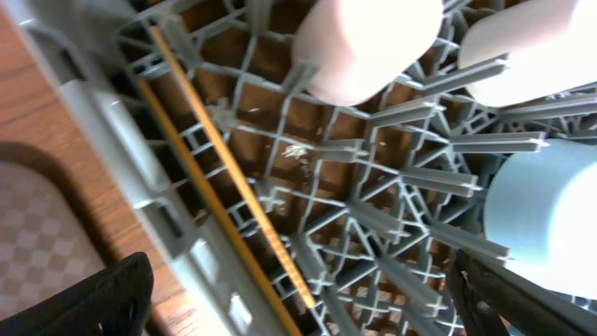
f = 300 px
the white cup @ [542, 194] left/right from fingers: 6.5in right
TCP to the white cup @ [542, 194] along tool axis: 4.1in
